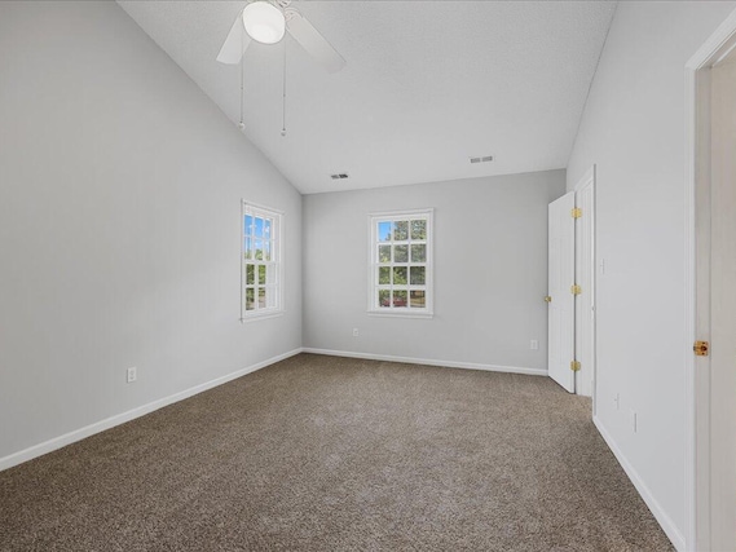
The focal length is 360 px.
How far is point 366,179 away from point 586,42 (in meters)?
2.75

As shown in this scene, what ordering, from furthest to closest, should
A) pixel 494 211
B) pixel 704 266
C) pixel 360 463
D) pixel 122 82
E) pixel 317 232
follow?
1. pixel 317 232
2. pixel 494 211
3. pixel 122 82
4. pixel 360 463
5. pixel 704 266

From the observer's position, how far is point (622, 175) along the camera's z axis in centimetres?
237

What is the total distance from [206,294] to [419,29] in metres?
3.16

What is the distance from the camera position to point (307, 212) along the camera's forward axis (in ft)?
18.0

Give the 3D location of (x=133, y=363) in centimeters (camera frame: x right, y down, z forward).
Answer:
(-201, 75, 306)

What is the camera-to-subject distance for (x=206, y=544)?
1625mm

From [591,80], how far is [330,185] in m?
3.22

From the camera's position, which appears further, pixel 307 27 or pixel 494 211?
pixel 494 211

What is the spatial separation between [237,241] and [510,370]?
12.0ft

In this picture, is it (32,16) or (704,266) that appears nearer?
(704,266)

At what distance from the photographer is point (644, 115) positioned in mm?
2041

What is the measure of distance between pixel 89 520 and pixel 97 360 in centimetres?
134

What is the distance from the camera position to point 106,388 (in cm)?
285

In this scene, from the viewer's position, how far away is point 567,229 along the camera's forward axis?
3.75 metres

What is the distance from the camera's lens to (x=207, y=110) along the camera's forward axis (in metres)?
3.79

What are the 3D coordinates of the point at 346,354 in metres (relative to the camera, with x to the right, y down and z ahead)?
(-0.33, 1.16, 5.30)

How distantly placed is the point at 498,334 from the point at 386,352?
1.52 metres

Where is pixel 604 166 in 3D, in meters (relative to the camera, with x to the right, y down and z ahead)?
(1.79, -0.83, 2.77)

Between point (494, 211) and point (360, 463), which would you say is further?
point (494, 211)

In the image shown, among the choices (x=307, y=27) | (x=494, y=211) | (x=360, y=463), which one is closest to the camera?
(x=307, y=27)

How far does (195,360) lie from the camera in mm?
3673

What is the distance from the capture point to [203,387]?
148 inches
